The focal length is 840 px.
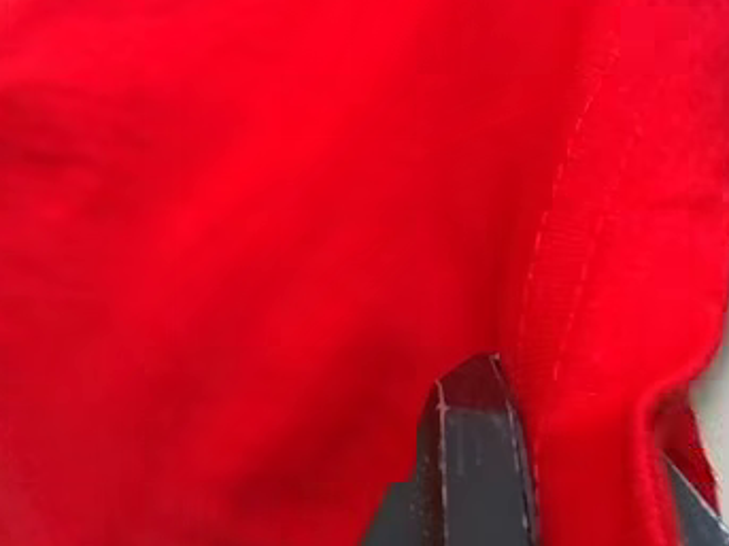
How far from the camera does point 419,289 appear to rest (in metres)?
0.11

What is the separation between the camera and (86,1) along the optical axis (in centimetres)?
15.6

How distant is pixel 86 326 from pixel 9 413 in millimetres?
16

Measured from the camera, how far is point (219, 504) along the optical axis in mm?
108

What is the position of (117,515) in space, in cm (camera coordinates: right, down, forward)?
(-3.2, 3.2, 11.0)

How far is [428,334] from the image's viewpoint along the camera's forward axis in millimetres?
109

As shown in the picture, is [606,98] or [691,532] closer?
[691,532]

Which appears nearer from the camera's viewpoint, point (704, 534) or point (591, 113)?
point (704, 534)

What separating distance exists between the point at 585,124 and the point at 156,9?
9.1cm

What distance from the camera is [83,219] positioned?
0.13 m

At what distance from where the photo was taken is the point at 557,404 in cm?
7.5

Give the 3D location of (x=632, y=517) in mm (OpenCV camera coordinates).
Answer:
(21, 19, 63)

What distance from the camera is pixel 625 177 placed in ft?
0.30

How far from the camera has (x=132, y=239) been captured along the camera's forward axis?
132 mm

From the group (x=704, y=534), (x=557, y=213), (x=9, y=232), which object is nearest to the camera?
(x=704, y=534)

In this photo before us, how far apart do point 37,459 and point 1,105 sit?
0.06m

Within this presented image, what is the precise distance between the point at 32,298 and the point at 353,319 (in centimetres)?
5.0

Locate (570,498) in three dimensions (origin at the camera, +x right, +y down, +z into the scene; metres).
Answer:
(0.017, 0.018, 0.066)

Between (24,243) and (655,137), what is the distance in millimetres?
94

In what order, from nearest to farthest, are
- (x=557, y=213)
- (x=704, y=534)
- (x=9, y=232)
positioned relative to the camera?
(x=704, y=534)
(x=557, y=213)
(x=9, y=232)

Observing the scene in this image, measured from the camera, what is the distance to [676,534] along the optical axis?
0.201ft

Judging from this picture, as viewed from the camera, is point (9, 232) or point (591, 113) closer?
point (591, 113)
